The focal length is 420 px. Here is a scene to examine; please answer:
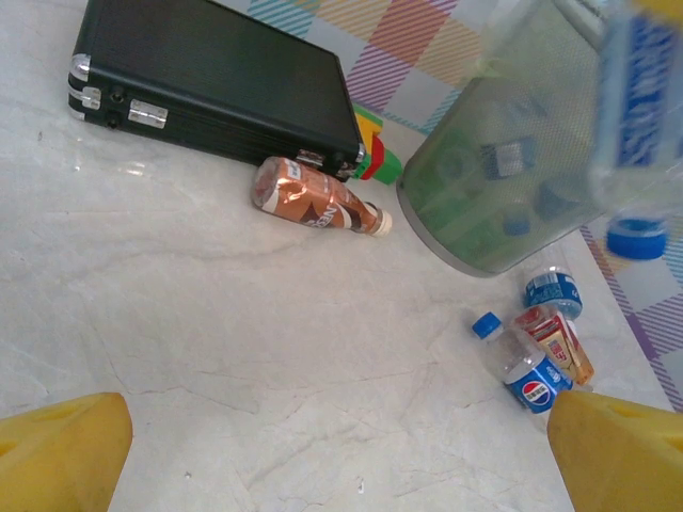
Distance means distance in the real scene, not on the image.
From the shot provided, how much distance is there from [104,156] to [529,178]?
421 millimetres

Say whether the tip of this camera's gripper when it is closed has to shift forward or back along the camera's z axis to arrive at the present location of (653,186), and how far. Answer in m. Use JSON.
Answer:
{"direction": "forward", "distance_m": 0.139}

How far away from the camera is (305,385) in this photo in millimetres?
358

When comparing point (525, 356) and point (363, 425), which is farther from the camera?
point (525, 356)

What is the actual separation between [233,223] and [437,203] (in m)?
0.25

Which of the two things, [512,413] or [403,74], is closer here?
[512,413]

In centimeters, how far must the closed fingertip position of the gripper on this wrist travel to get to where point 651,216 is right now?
25.1

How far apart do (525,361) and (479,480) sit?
13.3cm

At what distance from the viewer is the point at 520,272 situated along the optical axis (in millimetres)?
634

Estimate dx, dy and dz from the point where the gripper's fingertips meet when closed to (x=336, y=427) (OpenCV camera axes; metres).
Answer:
(0.000, 0.108, 0.259)

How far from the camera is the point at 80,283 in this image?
312 millimetres

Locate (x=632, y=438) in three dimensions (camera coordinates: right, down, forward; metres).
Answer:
(0.049, 0.030, 0.069)

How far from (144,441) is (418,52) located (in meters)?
0.63

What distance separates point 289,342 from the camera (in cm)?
37.2

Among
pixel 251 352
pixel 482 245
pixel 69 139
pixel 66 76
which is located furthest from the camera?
pixel 482 245

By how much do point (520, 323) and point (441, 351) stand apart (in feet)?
0.41

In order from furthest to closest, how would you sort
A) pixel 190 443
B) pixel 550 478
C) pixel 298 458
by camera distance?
pixel 550 478 > pixel 298 458 > pixel 190 443

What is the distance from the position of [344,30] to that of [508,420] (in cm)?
56.1

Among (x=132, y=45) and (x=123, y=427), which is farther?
(x=132, y=45)

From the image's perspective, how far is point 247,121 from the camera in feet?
1.36

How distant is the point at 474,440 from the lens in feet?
1.36

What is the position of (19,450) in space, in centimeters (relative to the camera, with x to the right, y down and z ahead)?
(-5.0, 3.1, 6.6)

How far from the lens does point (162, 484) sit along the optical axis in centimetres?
26.9

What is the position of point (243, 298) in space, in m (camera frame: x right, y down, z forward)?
(-0.082, 0.036, 0.374)

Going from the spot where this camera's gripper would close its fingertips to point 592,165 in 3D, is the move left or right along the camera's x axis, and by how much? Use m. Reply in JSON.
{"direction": "right", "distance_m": 0.151}

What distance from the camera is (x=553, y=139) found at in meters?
0.40

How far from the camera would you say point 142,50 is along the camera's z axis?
0.39 meters
